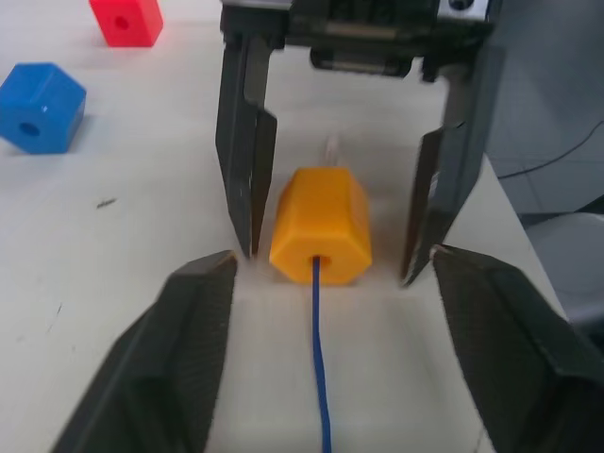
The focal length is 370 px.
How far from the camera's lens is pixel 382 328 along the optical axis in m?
0.117

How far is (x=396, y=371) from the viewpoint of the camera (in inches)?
4.30

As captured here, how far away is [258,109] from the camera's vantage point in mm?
117

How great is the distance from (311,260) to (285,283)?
18 mm

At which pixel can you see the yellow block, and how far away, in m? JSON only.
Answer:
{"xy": [321, 238], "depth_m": 0.107}

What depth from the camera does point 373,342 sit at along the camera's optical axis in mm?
115

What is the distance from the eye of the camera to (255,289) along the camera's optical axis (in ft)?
0.415

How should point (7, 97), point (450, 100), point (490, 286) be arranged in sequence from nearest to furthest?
1. point (490, 286)
2. point (450, 100)
3. point (7, 97)

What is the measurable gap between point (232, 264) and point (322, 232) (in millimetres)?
29

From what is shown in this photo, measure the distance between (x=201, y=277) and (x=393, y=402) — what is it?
68mm

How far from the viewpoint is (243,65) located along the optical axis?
11.6 centimetres

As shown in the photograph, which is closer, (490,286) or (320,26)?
(490,286)

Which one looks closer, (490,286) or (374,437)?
(490,286)

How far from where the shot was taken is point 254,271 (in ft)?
0.428

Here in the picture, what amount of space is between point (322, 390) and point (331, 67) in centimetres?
10.6

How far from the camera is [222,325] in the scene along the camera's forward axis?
81 millimetres

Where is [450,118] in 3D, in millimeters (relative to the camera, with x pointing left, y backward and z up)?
(-47, -116, 34)

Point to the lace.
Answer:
(319, 359)

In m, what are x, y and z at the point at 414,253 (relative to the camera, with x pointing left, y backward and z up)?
(-0.036, -0.117, -0.009)
